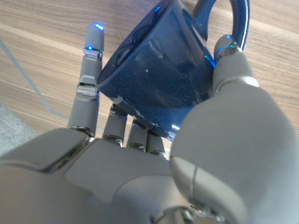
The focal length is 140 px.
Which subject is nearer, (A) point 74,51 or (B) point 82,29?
(B) point 82,29

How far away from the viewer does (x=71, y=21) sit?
0.22 m

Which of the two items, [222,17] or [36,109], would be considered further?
[36,109]

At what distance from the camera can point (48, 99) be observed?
42.9 centimetres

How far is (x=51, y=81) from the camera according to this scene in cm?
35.5

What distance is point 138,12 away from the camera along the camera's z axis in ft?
0.59

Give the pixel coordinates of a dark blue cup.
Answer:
(153, 71)

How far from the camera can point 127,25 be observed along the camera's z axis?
0.640 ft

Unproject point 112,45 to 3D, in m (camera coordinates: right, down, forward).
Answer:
(-0.057, -0.097, 0.227)

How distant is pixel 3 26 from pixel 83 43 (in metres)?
0.16

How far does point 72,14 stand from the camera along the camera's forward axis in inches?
8.37

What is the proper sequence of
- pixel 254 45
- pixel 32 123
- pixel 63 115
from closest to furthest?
pixel 254 45
pixel 63 115
pixel 32 123

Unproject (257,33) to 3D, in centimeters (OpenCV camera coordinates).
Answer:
(12.4, -8.3, 15.0)

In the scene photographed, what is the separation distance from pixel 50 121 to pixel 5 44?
302 millimetres

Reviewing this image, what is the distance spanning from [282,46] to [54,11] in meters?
0.31

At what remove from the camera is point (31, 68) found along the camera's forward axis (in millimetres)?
343

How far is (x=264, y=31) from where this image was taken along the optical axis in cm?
14.6

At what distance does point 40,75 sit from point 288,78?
1.568ft
